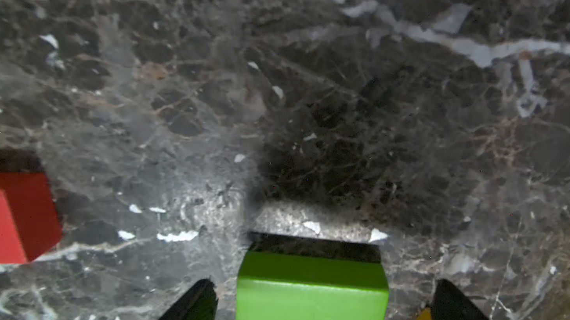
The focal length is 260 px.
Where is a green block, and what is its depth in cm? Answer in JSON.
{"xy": [311, 299], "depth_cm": 10.5}
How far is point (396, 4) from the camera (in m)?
0.09
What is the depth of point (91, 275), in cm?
11.9
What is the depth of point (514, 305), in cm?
12.4
